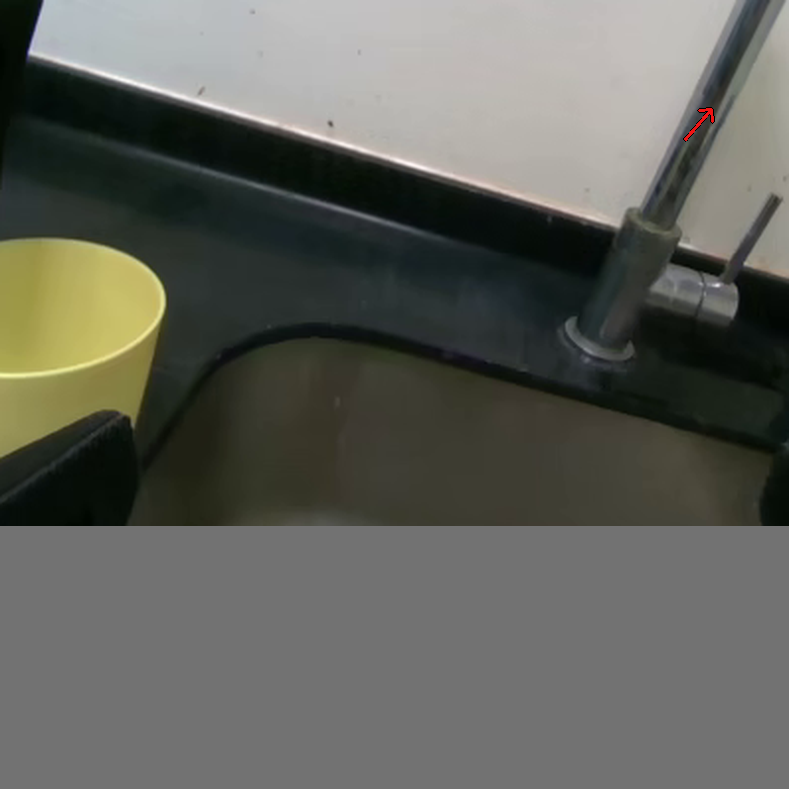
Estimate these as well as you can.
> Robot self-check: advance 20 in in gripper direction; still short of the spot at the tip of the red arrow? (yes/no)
no
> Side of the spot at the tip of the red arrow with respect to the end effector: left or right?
That's right.
